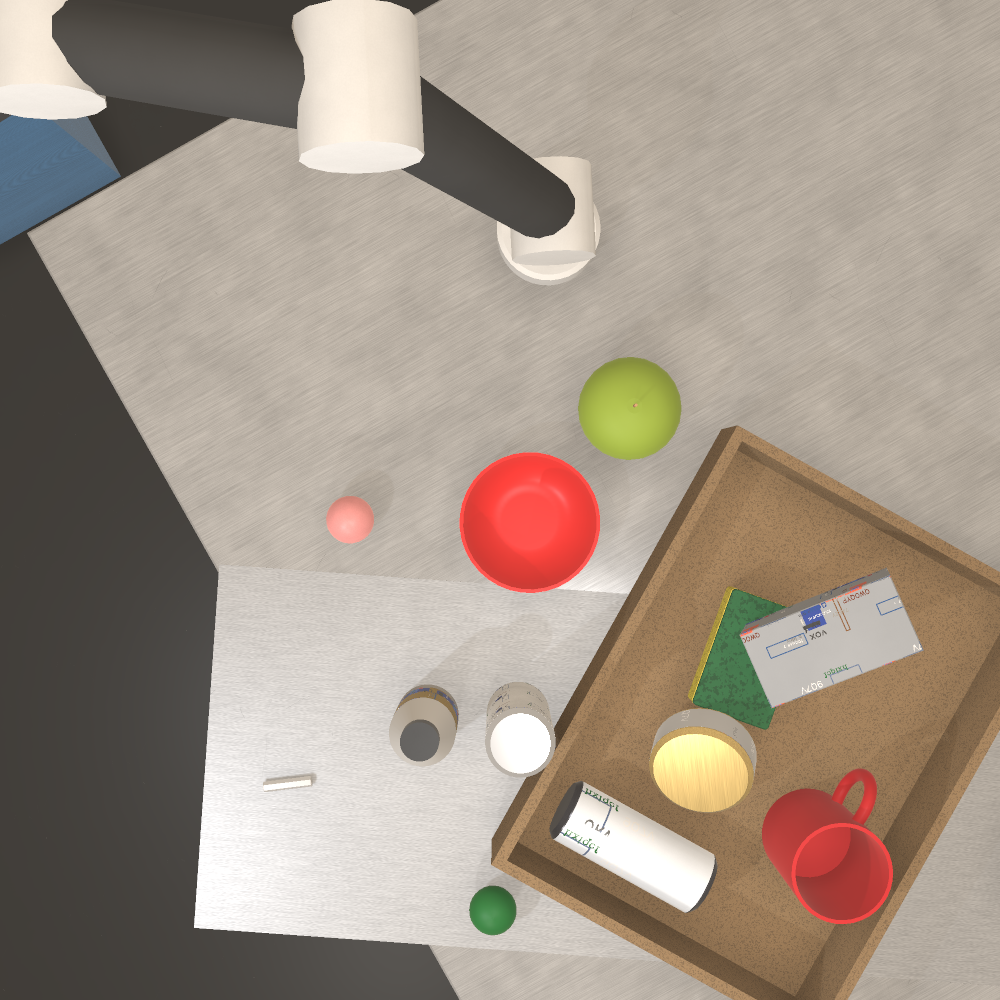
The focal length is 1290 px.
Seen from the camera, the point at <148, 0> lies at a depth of 181 centimetres.
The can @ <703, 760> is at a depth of 104 centimetres.
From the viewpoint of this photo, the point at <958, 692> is 109 centimetres away.
